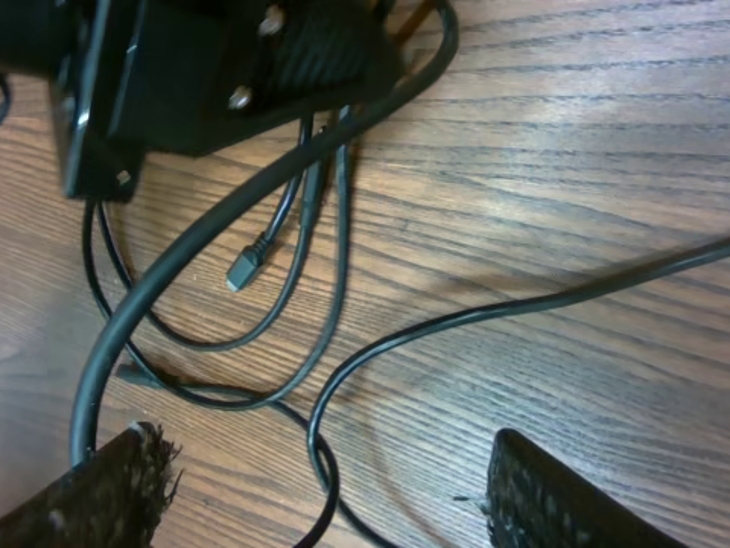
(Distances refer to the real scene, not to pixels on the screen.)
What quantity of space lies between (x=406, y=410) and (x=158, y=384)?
148 millimetres

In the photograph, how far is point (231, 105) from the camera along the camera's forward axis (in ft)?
0.411

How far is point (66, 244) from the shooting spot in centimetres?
29.1

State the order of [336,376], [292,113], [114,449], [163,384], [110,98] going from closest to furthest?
[114,449] → [110,98] → [292,113] → [336,376] → [163,384]

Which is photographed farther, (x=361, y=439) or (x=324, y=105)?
(x=361, y=439)

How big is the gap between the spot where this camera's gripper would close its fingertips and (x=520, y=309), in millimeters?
103

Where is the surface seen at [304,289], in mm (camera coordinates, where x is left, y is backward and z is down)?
(27, -218, 7)

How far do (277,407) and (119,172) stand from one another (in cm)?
15.7

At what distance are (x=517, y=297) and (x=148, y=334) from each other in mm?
202

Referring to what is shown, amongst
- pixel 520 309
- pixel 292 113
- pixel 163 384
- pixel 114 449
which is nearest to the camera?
pixel 114 449

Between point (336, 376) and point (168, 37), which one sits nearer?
point (168, 37)

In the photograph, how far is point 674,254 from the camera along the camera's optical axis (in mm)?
154

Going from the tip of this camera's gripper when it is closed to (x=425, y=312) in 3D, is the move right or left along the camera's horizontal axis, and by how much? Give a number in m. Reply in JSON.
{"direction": "right", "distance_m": 0.029}

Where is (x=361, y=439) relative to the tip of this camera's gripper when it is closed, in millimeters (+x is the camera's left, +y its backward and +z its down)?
(-4, -125, 39)

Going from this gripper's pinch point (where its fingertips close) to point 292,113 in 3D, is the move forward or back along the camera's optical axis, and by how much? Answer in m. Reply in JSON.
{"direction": "forward", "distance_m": 0.048}

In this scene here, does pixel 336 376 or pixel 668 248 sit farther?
pixel 336 376

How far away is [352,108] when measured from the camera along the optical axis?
0.604 feet

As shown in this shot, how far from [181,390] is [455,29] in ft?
0.718

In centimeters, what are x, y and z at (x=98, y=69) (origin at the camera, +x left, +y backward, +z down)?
(5.4, -9.6, -4.1)

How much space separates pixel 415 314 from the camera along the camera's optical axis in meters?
0.196

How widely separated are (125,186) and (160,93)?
0.022m

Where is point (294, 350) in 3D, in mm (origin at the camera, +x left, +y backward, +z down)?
(33, -227, 35)

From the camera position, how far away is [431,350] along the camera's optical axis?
196mm

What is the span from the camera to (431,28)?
6.75 inches

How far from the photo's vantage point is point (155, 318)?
264mm

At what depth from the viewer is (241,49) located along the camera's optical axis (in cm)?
11.8

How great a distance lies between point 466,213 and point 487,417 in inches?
3.07
